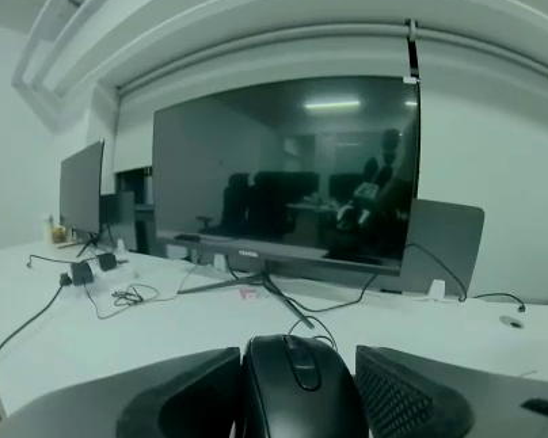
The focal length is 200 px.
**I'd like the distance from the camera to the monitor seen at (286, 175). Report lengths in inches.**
16 inches

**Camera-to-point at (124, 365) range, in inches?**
9 inches

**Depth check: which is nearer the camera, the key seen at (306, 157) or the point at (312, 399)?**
I can't spot any key.

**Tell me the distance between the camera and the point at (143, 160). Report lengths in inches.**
46 inches

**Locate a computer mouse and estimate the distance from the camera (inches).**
(301, 433), 2 inches

